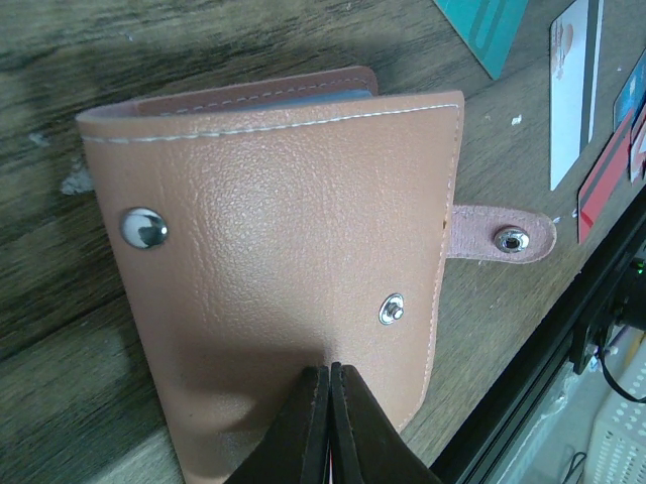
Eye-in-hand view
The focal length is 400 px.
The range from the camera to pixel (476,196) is 16 cm.
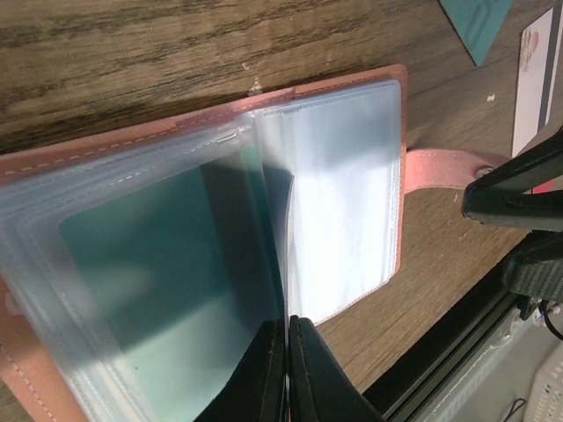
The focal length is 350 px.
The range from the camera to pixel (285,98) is 11 cm.
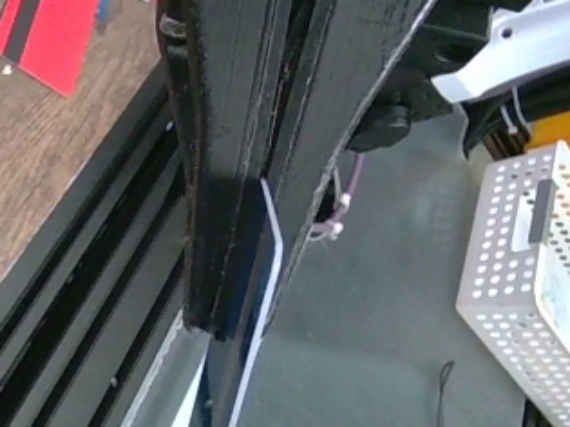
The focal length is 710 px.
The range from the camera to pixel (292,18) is 11 cm.
